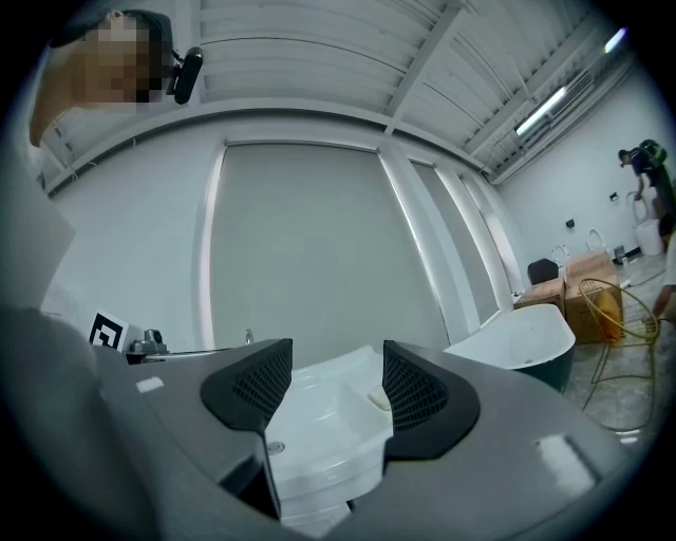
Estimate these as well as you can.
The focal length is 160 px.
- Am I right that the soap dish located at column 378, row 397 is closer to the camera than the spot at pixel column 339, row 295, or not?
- yes
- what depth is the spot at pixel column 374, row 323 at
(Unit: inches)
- 37.2 in
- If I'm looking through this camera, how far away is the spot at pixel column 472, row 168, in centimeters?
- 227.3 cm
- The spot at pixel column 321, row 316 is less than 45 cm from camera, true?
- no
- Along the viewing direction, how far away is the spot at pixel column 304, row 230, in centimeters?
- 100.1 cm
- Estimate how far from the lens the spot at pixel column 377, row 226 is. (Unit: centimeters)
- 120.6 cm
